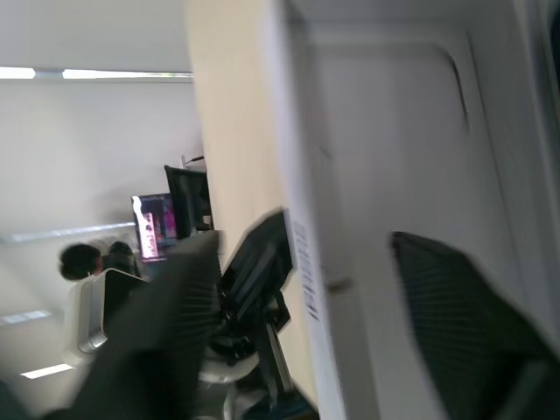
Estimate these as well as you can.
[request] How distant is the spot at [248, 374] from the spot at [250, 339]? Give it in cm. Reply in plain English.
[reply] Straight-line distance, the spot at [250, 339] to the spot at [248, 374]: 2.5 cm.
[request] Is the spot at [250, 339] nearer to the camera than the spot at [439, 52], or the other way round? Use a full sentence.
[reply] Comparing the spot at [439, 52] and the spot at [250, 339], the smaller distance from the camera belongs to the spot at [439, 52].
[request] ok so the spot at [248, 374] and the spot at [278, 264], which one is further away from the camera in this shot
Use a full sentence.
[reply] Ranking the spot at [248, 374] and the spot at [278, 264] by depth, the farther comes out as the spot at [248, 374].
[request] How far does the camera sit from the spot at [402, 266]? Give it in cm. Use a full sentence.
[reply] In camera coordinates, the spot at [402, 266] has a depth of 9.2 cm.
